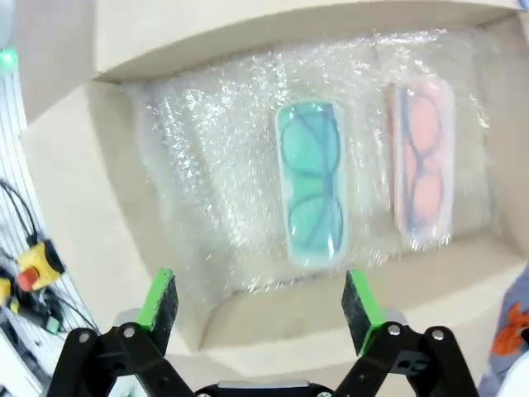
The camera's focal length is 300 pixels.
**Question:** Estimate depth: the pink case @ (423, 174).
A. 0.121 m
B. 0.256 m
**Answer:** B

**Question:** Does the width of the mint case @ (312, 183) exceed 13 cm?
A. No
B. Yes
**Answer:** A

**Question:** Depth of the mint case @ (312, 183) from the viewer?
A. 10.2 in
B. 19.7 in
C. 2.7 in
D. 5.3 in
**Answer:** A

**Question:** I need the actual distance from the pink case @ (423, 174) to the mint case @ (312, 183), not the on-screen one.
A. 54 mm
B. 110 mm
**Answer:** B

